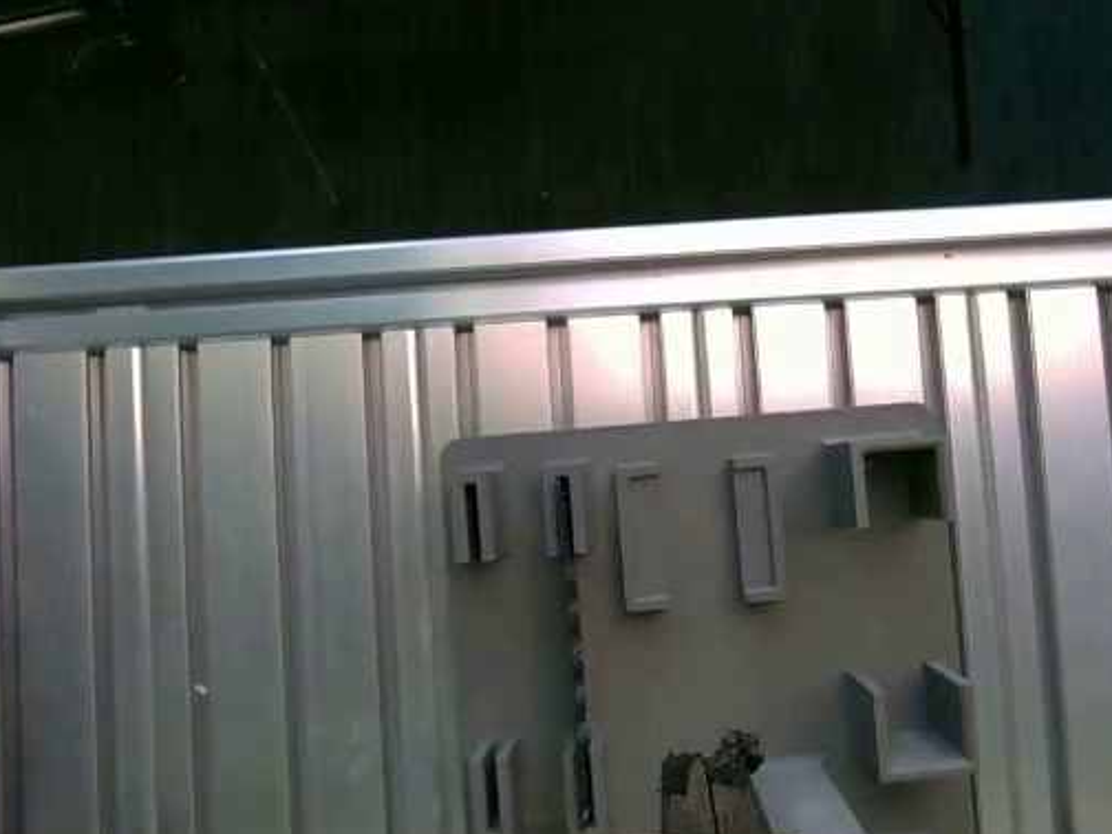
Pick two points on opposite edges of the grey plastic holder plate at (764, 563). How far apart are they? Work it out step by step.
Real span ≈ 20.5 cm
Opposite edges: (458, 668), (955, 630)
Span in the image = √((955 - 458)² + (668 - 630)²) = 498 px
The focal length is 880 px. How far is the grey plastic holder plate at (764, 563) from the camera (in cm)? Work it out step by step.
Depth = focal length · real span / span in the image = 880 · 20.5 / 498 = 36.2 cm
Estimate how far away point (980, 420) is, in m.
0.372
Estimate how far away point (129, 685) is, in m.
0.360
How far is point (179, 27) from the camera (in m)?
1.194
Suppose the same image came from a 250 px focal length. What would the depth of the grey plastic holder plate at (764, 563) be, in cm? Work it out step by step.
Depth = focal length · real span / span in the image = 250 · 20.5 / 498 = 10.3 cm
